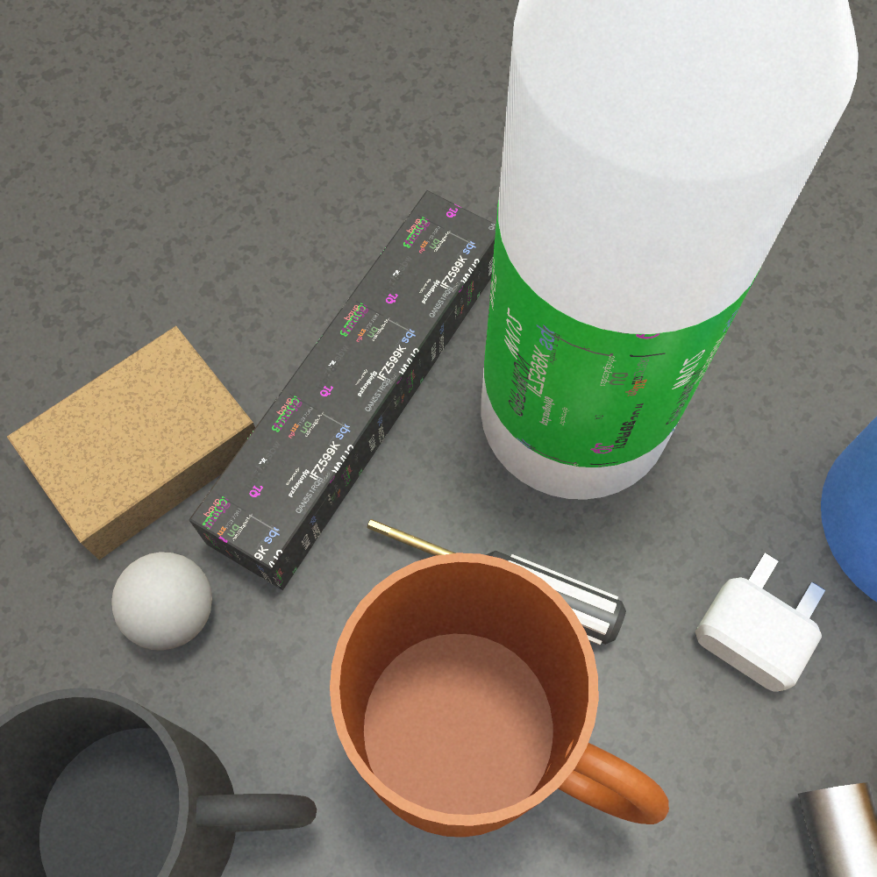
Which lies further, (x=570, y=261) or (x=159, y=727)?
(x=159, y=727)

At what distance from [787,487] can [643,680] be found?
11.2 cm

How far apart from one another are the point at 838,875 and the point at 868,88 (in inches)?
15.57

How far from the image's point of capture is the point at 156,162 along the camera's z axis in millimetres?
535

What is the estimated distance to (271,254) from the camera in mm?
514

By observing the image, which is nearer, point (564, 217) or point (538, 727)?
point (564, 217)

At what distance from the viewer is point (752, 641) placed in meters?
0.415

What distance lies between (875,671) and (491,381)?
0.202 m

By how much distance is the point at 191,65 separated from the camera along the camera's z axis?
0.560m

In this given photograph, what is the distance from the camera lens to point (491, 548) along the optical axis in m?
0.456

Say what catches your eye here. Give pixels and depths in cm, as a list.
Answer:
- mug (119, 793): 41.3 cm

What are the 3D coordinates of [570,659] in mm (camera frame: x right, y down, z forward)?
(44, 75, 350)

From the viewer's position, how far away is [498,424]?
1.447 feet

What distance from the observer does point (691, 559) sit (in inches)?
17.85

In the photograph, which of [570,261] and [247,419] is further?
[247,419]

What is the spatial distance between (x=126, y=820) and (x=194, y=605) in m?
0.088

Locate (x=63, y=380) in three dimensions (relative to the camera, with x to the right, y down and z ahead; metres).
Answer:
(-0.176, -0.027, 0.487)

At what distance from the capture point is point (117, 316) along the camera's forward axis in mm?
500
